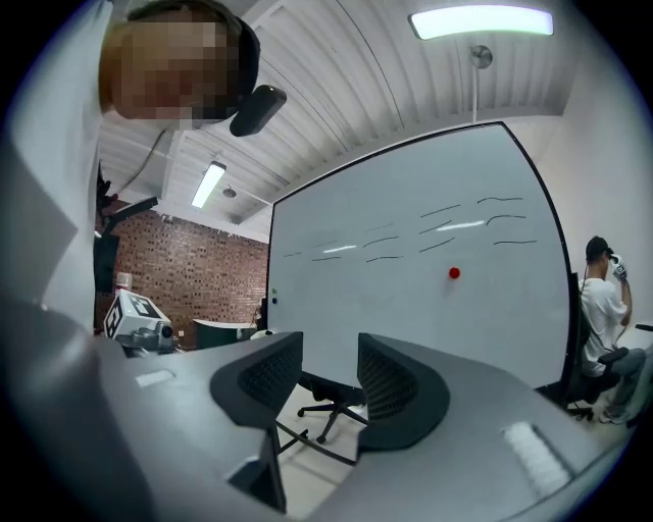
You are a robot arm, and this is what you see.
**Question:** what depth is the whiteboard at pixel (408, 316) at
(in centimeters) Tell me briefly.
**Answer:** 40.3 cm or so.

**Question:** Say which is nearer to the lens: the spot at (230, 203) or the small red magnet at pixel (453, 272). Tell me briefly.
**Answer:** The small red magnet at pixel (453, 272).

**Question:** What distance separates the spot at (368, 156) from the camera (centimeters)? Tell me briefly.
**Answer:** Close to 58.0 cm.

**Question:** For the log: distance between the whiteboard at pixel (408, 316) and the spot at (232, 314) (centimeters)? Tell me briefly.
**Answer:** That's roughly 390.9 cm.

**Question:** How much distance lies between the small red magnet at pixel (453, 272) and the spot at (331, 256), point to point (centimeters)? Tell me briefly.
**Answer:** About 41.6 cm.

**Question:** How far is the spot at (232, 314) from me, looking through this camera (centimeters)? Tell me briefly.
**Answer:** Somewhere near 317.9 cm.

